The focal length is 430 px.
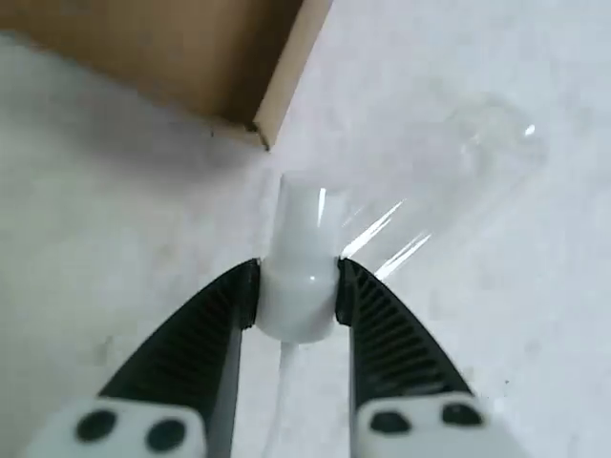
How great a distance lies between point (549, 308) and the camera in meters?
0.203

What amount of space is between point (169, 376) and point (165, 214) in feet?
0.394

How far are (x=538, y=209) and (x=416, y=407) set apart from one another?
0.155 m

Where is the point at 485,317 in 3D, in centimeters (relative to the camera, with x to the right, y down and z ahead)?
(8.0, 4.1, 20.2)

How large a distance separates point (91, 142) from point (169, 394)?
0.486ft

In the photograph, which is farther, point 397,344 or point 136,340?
point 136,340

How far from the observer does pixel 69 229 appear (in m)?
0.193

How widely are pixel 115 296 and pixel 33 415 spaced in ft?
0.220

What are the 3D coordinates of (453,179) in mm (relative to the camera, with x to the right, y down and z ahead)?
(64, -23, 199)

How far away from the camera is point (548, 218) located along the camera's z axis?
202 millimetres

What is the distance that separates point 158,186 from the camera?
19.4 centimetres

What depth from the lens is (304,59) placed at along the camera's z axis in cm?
18.6

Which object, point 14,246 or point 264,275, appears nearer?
point 264,275

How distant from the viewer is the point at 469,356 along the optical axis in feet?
0.664

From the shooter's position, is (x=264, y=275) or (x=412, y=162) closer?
(x=264, y=275)

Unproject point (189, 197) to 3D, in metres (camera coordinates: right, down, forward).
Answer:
(-0.057, -0.015, 0.195)

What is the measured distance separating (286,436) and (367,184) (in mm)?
123

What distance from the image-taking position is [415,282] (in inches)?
7.88

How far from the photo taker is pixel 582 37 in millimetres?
199

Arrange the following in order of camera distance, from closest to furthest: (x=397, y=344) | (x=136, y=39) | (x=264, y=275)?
1. (x=397, y=344)
2. (x=264, y=275)
3. (x=136, y=39)

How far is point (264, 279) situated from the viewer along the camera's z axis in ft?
0.425

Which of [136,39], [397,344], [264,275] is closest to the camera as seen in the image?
[397,344]

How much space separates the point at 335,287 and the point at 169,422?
0.067 metres
